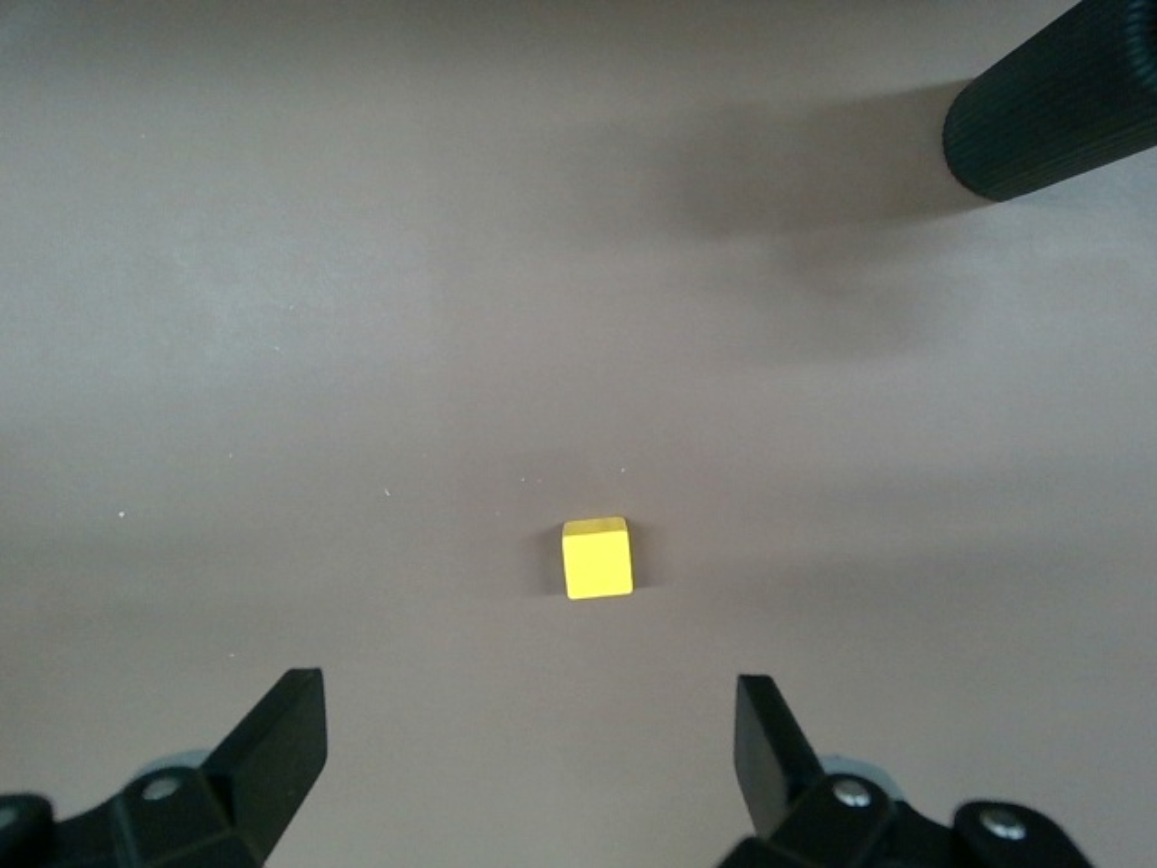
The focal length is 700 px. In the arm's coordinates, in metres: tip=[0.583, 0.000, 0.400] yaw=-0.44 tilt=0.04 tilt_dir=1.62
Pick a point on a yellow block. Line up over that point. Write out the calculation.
Yellow block: pixel (597, 543)
Going straight down, the gripper lands at: (573, 469)
Error right in the image ~ 0.019 m
Error up in the image ~ -0.049 m
Image right, in the arm's axes = (cos(yaw), sin(yaw)) = (cos(-0.44), sin(-0.44)) = (0.905, -0.426)
Image up, in the arm's axes = (-sin(yaw), cos(yaw)) = (0.426, 0.905)
Move = error right * image right + error up * image up = 0.019 * (0.905, -0.426) + (-0.049) * (0.426, 0.905) = (-0.004, -0.052) m
Goal = tip + move = (0.583, 0.000) + (-0.004, -0.052) = (0.579, -0.052) m
Distance to move = sqrt((-0.004)**2 + (-0.052)**2) = 0.052 m
Lined up before the move (within 0.02 m)? 0.052 >= 0.02, so no
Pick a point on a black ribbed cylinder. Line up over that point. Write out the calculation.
Black ribbed cylinder: pixel (1067, 107)
Going straight down, the gripper lands at: (573, 469)
Error right in the image ~ 0.289 m
Error up in the image ~ 0.226 m
Image right, in the arm's axes = (cos(yaw), sin(yaw)) = (cos(-0.44), sin(-0.44)) = (0.905, -0.426)
Image up, in the arm's axes = (-sin(yaw), cos(yaw)) = (0.426, 0.905)
Move = error right * image right + error up * image up = 0.289 * (0.905, -0.426) + 0.226 * (0.426, 0.905) = (0.358, 0.081) m
Goal = tip + move = (0.583, 0.000) + (0.358, 0.081) = (0.941, 0.081) m
Distance to move = sqrt(0.358**2 + 0.081**2) = 0.367 m
Lined up before the move (within 0.02 m)? 0.367 >= 0.02, so no
